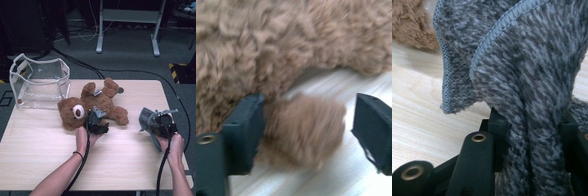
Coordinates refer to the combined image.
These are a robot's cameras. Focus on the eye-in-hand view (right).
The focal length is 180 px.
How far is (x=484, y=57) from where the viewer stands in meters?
0.080

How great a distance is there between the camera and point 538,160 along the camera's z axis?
0.073m

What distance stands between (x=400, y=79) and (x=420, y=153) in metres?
0.079

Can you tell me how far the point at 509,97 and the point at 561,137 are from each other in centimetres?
2.9

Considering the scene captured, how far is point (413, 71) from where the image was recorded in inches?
7.73

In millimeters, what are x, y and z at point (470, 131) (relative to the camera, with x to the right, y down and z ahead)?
(-17, 31, 172)

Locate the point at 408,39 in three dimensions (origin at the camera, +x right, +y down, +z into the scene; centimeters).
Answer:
(-8.2, -6.0, 19.1)

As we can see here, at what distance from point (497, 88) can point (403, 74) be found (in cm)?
15.0

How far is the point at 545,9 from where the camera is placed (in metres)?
0.068

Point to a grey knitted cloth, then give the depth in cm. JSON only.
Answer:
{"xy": [529, 61], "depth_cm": 7.1}

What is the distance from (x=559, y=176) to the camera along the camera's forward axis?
72 mm

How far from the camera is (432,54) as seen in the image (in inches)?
7.95

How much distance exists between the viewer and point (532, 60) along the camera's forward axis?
71 millimetres

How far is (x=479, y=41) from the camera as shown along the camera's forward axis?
84 millimetres

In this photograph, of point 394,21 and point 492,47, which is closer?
point 492,47

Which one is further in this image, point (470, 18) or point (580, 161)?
point (470, 18)

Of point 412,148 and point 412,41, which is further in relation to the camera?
point 412,41

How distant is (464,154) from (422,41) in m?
0.159
